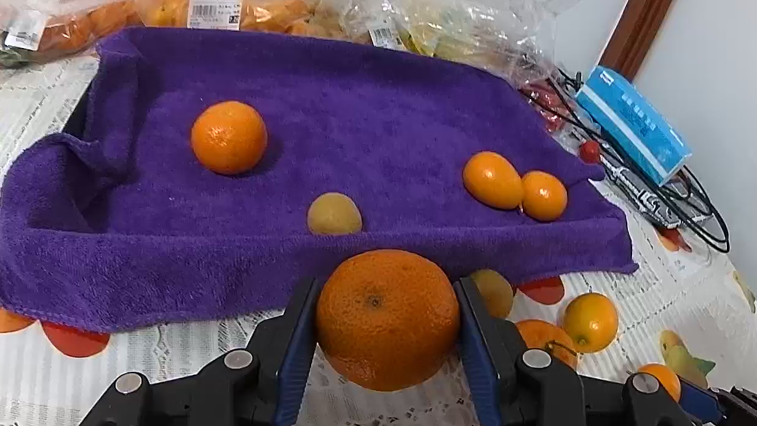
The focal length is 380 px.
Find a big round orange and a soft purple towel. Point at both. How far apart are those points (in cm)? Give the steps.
Big round orange: at (385, 318), depth ≈ 9.2 cm
Soft purple towel: at (330, 109), depth ≈ 27.0 cm
Offset in the image plane ≈ 10.1 cm
Depth offset = 27.0 − 9.2 = 17.8 cm
Straight-line distance = √(offset in the image plane² + depth offset²) = √(10.1² + 17.8²) = 20.5 cm
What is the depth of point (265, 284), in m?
0.136
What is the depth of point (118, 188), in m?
0.159
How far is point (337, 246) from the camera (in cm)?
14.1
